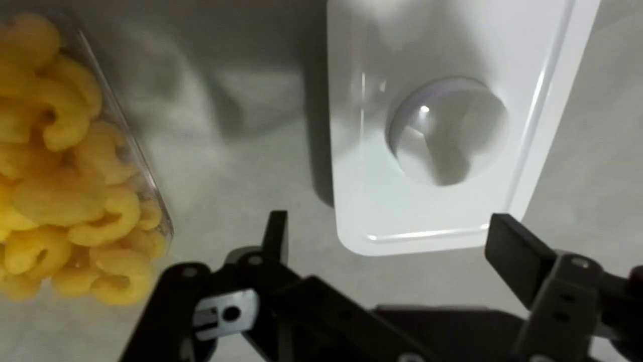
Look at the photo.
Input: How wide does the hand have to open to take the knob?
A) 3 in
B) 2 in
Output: B
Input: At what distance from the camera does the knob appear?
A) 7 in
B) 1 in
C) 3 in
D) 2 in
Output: A
